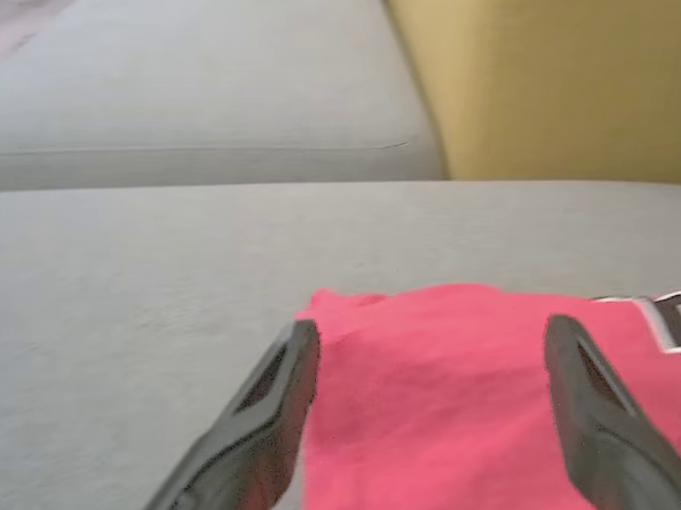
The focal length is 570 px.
**Question:** Measured from the camera, is the point at (50,486) farther than the point at (160,10)? Return JSON.
**Answer:** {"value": false}

**Question:** What's the as-the-crow-flies distance from the point at (25,69) to the point at (498,504), in centimeters? No need to be exact. Return JSON.
**Answer:** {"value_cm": 75}

**Question:** which one closer to camera, the point at (498,504) or the point at (140,158)? Return JSON.
**Answer:** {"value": "point at (498,504)"}

**Question:** Which one is less deep in the scene, the point at (25,69) or the point at (131,198)? Return JSON.
**Answer:** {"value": "point at (131,198)"}

